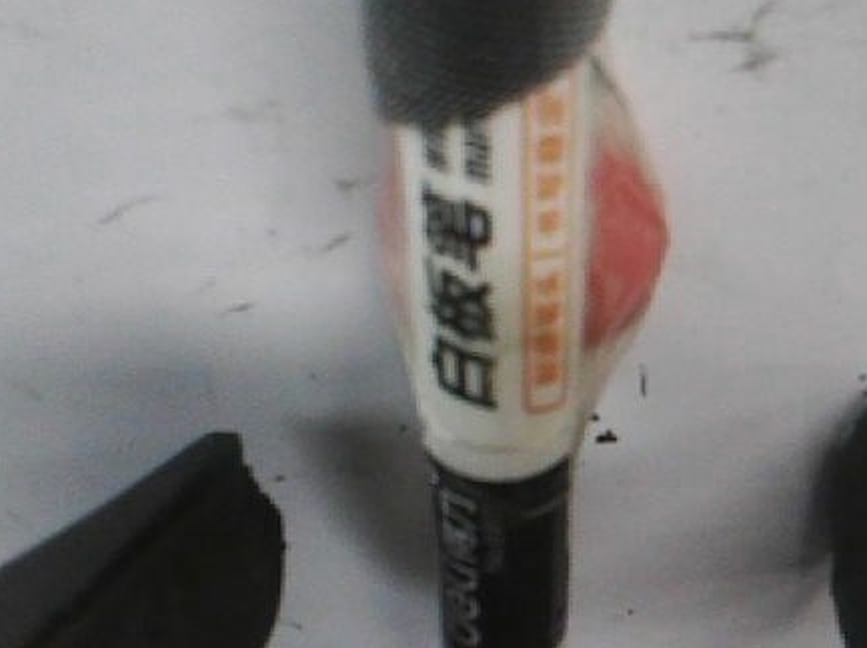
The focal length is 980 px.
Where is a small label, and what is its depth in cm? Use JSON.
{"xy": [501, 529], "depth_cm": 9.5}
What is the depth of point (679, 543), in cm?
13.2
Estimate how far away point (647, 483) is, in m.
0.127
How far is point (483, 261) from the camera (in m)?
0.079
